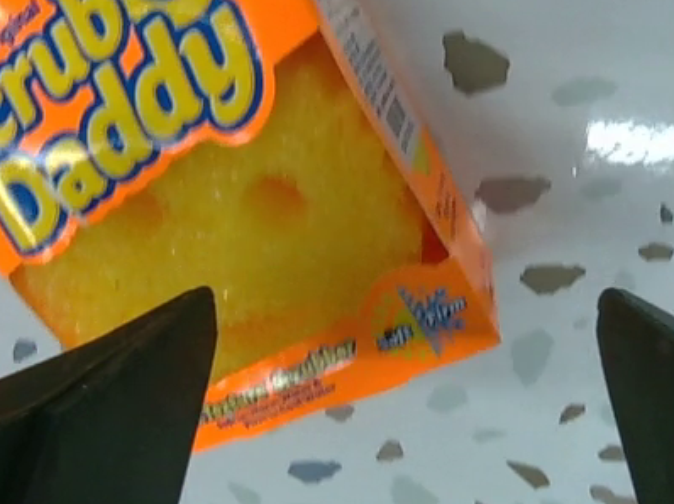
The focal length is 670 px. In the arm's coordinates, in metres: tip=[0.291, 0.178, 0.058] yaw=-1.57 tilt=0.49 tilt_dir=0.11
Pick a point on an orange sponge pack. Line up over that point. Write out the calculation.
Orange sponge pack: pixel (124, 61)
Spot straight below the gripper: (407, 288)
Gap right in the picture ≈ -0.059 m
Gap up in the picture ≈ 0.053 m
Picture right, in the arm's axes = (cos(yaw), sin(yaw)) = (cos(-1.57), sin(-1.57)) = (0.001, -1.000)
Picture up, in the arm's axes = (-sin(yaw), cos(yaw)) = (1.000, 0.001)
Move = gap right · picture right + gap up · picture up = -0.059 · (0.001, -1.000) + 0.053 · (1.000, 0.001) = (0.053, 0.059) m
New position = tip + move = (0.291, 0.178) + (0.053, 0.059) = (0.344, 0.237) m
Length of the move = √(0.053² + 0.059²) = 0.079 m
Lined up already (within 0.02 m)? 0.079 ≥ 0.02, so no
